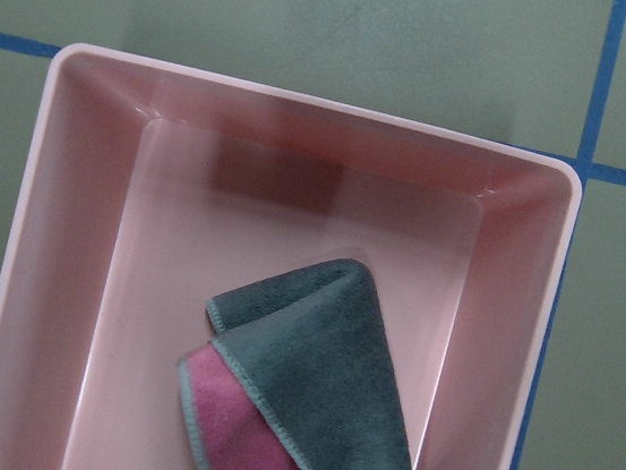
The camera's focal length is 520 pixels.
Query: Determine the distance from the surface at (341,270) to the surface at (229,322). Reply in plain English.
Result: That's roughly 3.0 inches.
Query: Calculate the distance from the surface at (134,249) to the surface at (1,113). Reply in plain English.
Result: 4.9 inches or so.
Query: The surface at (229,322) is how far from the camera? Reply in plain English.
Result: That's 12.5 inches.
Query: Please verify whether the lens is less than 30 inches from the surface at (384,349).
Result: yes
